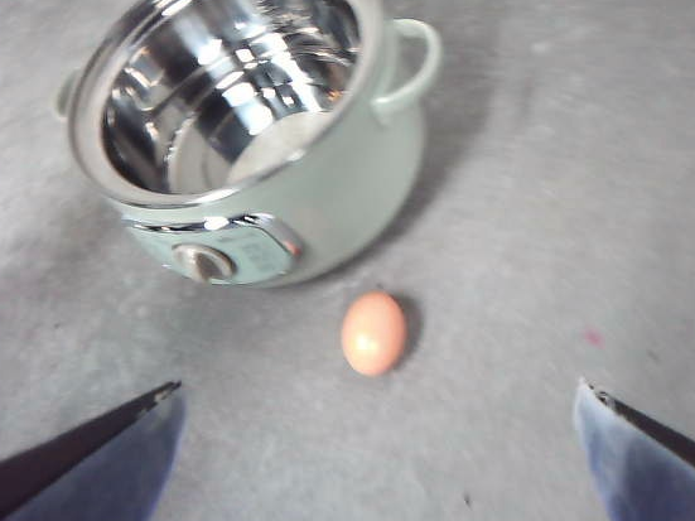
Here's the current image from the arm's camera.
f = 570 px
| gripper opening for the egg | 46 mm |
